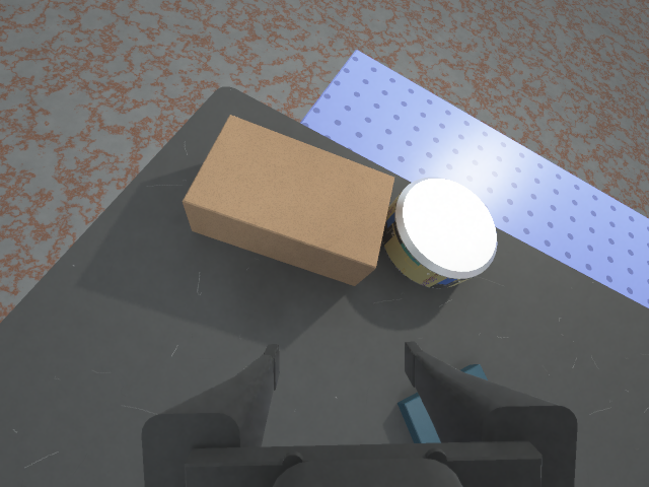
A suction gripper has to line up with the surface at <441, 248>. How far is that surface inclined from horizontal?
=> Approximately 0°.
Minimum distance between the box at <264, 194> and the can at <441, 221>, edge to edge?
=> Approximately 0.9 centimeters.
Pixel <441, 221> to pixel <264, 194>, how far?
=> Approximately 13.1 centimeters.
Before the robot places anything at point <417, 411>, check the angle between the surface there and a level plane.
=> Approximately 0°.
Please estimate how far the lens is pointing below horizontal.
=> Approximately 64°.
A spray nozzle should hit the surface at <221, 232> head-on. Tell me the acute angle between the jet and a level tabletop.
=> Approximately 0°.
